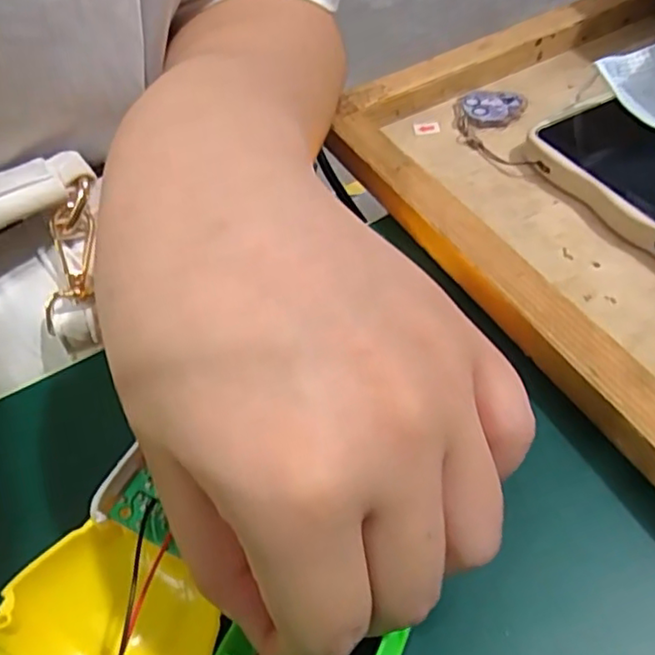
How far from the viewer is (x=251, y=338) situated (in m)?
0.11

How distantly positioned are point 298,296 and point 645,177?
21.8 cm

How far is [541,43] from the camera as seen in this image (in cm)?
32.1

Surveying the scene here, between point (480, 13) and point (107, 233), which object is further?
point (480, 13)

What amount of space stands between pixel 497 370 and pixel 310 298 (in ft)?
0.15

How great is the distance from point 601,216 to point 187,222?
0.612 feet

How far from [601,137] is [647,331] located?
11.8 cm

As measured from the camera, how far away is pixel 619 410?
0.18 meters

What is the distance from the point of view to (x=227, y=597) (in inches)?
5.68

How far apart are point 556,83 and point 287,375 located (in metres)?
0.28

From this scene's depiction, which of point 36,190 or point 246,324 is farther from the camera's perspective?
point 36,190

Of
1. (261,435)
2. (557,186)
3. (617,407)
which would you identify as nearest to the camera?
(261,435)

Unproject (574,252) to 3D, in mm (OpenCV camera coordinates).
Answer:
(96, -29, 242)

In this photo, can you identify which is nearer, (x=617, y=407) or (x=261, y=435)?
(x=261, y=435)

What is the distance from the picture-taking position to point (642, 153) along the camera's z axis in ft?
0.88

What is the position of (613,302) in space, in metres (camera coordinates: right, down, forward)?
(0.103, -0.009, 0.223)

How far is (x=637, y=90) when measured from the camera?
0.26 meters

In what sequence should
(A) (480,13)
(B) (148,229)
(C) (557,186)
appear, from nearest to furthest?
(B) (148,229) < (C) (557,186) < (A) (480,13)

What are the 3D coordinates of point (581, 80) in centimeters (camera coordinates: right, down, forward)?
(12.8, -12.5, 31.4)

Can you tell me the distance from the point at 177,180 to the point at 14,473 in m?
0.14

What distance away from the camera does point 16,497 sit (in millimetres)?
206

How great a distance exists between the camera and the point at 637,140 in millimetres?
269

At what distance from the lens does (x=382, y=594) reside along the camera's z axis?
0.12 metres
